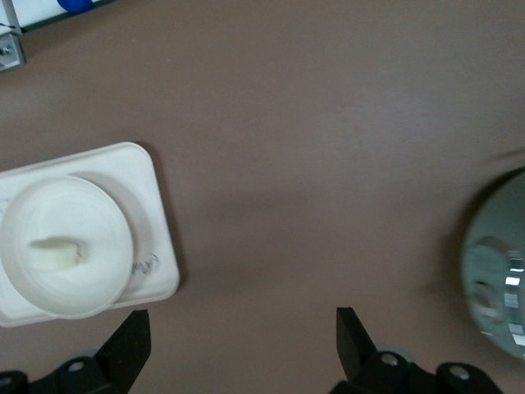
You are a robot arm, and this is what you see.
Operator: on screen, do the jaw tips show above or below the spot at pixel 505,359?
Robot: above
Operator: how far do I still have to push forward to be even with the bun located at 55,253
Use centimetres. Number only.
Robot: 25.5
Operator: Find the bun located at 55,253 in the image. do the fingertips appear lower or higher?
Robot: lower
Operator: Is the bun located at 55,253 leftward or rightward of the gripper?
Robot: left
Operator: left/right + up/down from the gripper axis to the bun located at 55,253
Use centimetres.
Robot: left 26.6, down 4.3
